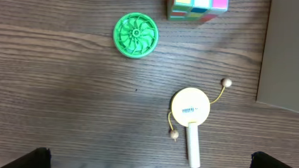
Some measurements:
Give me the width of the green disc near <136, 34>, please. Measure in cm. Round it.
about 5 centimeters
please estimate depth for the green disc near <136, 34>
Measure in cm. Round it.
about 23 centimeters
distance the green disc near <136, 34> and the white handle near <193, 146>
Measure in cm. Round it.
about 16 centimeters
